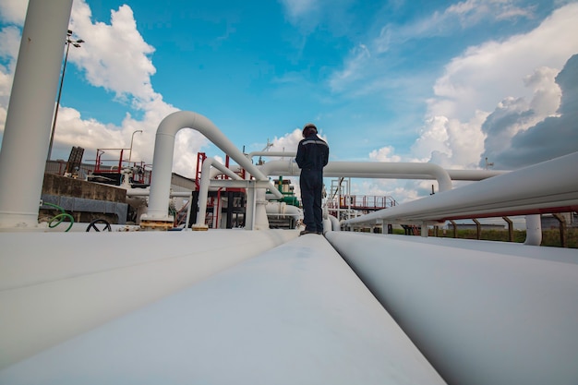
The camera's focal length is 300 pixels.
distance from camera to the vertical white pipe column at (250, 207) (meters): 4.93
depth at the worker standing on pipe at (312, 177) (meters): 4.64
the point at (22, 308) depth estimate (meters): 1.55
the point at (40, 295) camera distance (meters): 1.57
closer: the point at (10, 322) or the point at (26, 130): point at (10, 322)
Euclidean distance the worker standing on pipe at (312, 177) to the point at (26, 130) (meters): 3.38
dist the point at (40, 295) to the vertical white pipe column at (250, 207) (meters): 3.44
